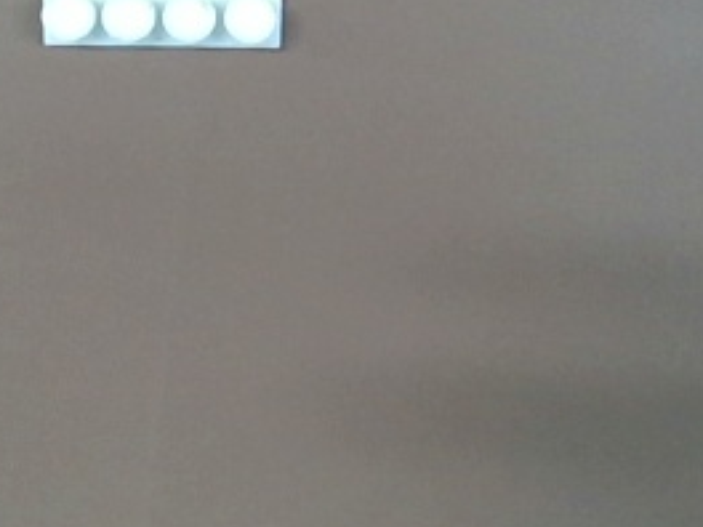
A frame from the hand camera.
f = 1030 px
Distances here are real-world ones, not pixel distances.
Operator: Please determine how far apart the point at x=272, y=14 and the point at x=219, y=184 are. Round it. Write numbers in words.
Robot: ten centimetres
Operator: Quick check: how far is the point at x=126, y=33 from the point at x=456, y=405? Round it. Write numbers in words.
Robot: twenty-eight centimetres
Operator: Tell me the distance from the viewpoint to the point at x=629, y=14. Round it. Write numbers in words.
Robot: fifty-five centimetres
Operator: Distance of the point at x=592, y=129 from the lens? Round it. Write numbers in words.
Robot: fifty-seven centimetres
